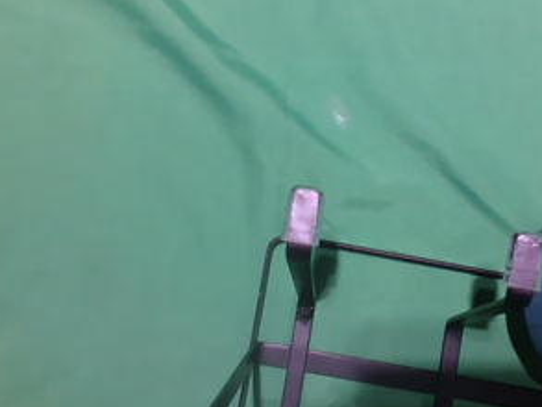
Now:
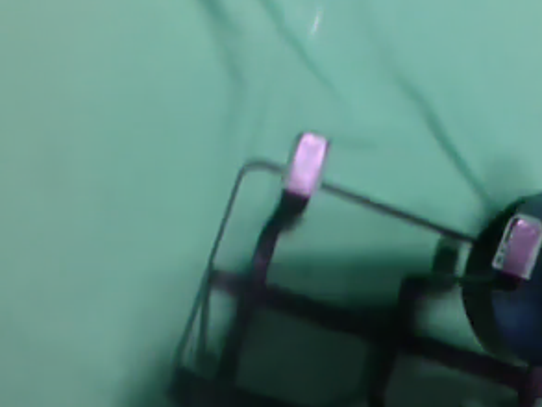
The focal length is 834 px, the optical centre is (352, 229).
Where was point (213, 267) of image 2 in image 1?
[257, 341]
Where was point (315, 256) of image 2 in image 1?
[360, 320]
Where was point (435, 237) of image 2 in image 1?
[469, 280]
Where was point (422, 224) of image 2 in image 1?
[453, 269]
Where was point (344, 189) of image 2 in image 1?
[372, 248]
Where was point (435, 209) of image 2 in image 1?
[466, 255]
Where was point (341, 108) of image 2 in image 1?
[355, 171]
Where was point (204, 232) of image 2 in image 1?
[244, 311]
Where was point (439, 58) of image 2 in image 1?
[441, 108]
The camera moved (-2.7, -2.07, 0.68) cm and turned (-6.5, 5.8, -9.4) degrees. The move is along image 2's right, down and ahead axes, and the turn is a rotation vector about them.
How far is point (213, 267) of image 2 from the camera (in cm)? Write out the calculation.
In image 1: (257, 341)
Lens distortion: small
With the camera's turn undone = (257, 341) rotated by (6.5, -5.8, 9.4) degrees = (162, 223)
Disparity in x = 162 − 213 = -51 px
Pixels from centre = 162 − 352 = -190 px
Depth = (focal length × move right − pixels from centre × move ahead) / disparity = (834 × (-2.7) − (-190) × 0.68) / (-51) = (-2251.8 − (-129.2)) / (-51) = -2122.6 / (-51) = 41.6 cm
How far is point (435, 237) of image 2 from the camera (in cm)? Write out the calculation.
In image 1: (469, 280)
Lens distortion: small
With the camera's turn undone = (469, 280) rotated by (6.5, -5.8, 9.4) degrees = (382, 197)
Disparity in x = 382 − 435 = -53 px
Pixels from centre = 382 − 352 = 30 px
Depth = (focal length × move right − pixels from centre × move ahead) / disparity = (834 × (-2.7) − 30 × 0.68) / (-53) = (-2251.8 − 20.4) / (-53) = -2272.2 / (-53) = 42.9 cm
